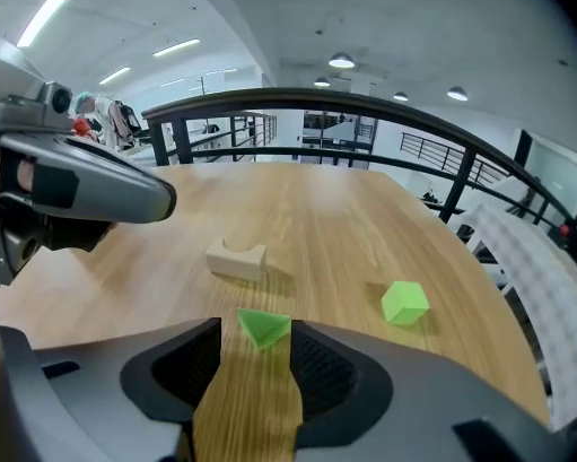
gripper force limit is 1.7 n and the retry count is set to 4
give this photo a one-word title blocks
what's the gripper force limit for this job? the gripper force limit is 1.7 n.
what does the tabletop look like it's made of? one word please wood
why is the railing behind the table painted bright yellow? the railing is actually black, not yellow.
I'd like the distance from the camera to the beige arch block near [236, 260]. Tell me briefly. Looks like 15.7 centimeters.
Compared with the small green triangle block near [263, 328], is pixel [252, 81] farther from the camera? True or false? True
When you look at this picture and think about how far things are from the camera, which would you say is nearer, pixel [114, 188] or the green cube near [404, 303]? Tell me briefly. Looks like pixel [114, 188].
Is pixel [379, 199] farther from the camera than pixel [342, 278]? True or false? True
